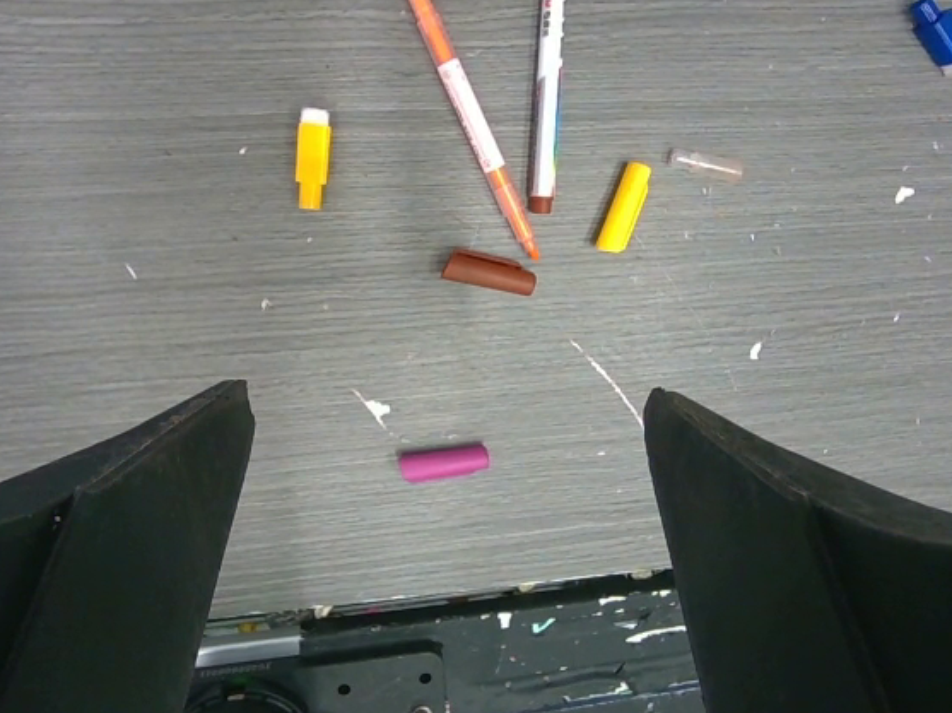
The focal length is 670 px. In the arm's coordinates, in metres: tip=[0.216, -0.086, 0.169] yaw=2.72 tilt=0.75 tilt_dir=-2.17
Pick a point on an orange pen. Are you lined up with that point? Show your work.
Orange pen: at (450, 70)
Where the gripper would land if lowered vertically: (393, 306)
Gap right in the picture ≈ 0.023 m
Gap up in the picture ≈ 0.100 m
Picture right, in the arm's axes = (cos(yaw), sin(yaw)) = (cos(2.72), sin(2.72)) = (-0.912, 0.409)
Picture up, in the arm's axes = (-sin(yaw), cos(yaw)) = (-0.409, -0.912)
Move = gap right · picture right + gap up · picture up = 0.023 · (-0.912, 0.409) + 0.100 · (-0.409, -0.912) = (-0.062, -0.082) m
Target = tip + move = (0.216, -0.086) + (-0.062, -0.082) = (0.154, -0.168) m
Distance to move = √((-0.062)² + (-0.082)²) = 0.103 m
Lined up (within 0.02 m)? 0.103 ≥ 0.02, so no
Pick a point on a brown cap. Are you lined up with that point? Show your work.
Brown cap: at (474, 267)
Where the gripper would land if lowered vertically: (393, 306)
Gap right in the picture ≈ 0.034 m
Gap up in the picture ≈ 0.019 m
Picture right, in the arm's axes = (cos(yaw), sin(yaw)) = (cos(2.72), sin(2.72)) = (-0.912, 0.409)
Picture up, in the arm's axes = (-sin(yaw), cos(yaw)) = (-0.409, -0.912)
Move = gap right · picture right + gap up · picture up = 0.034 · (-0.912, 0.409) + 0.019 · (-0.409, -0.912) = (-0.039, -0.003) m
Target = tip + move = (0.216, -0.086) + (-0.039, -0.003) = (0.177, -0.089) m
Distance to move = √((-0.039)² + (-0.003)²) = 0.039 m
Lined up (within 0.02 m)? 0.039 ≥ 0.02, so no
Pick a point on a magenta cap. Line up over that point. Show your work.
Magenta cap: at (428, 464)
Where the gripper would land if lowered vertically: (393, 306)
Gap right in the picture ≈ 0.015 m
Gap up in the picture ≈ -0.073 m
Picture right, in the arm's axes = (cos(yaw), sin(yaw)) = (cos(2.72), sin(2.72)) = (-0.912, 0.409)
Picture up, in the arm's axes = (-sin(yaw), cos(yaw)) = (-0.409, -0.912)
Move = gap right · picture right + gap up · picture up = 0.015 · (-0.912, 0.409) + (-0.073) · (-0.409, -0.912) = (0.016, 0.073) m
Target = tip + move = (0.216, -0.086) + (0.016, 0.073) = (0.232, -0.013) m
Distance to move = √(0.016² + 0.073²) = 0.075 m
Lined up to begin with (within 0.02 m)? 0.075 ≥ 0.02, so no
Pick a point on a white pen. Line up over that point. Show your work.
White pen: at (549, 62)
Where the gripper would land if lowered vertically: (393, 306)
Gap right in the picture ≈ 0.064 m
Gap up in the picture ≈ 0.106 m
Picture right, in the arm's axes = (cos(yaw), sin(yaw)) = (cos(2.72), sin(2.72)) = (-0.912, 0.409)
Picture up, in the arm's axes = (-sin(yaw), cos(yaw)) = (-0.409, -0.912)
Move = gap right · picture right + gap up · picture up = 0.064 · (-0.912, 0.409) + 0.106 · (-0.409, -0.912) = (-0.102, -0.070) m
Target = tip + move = (0.216, -0.086) + (-0.102, -0.070) = (0.114, -0.156) m
Distance to move = √((-0.102)² + (-0.070)²) = 0.124 m
Lined up to begin with (within 0.02 m)? 0.124 ≥ 0.02, so no
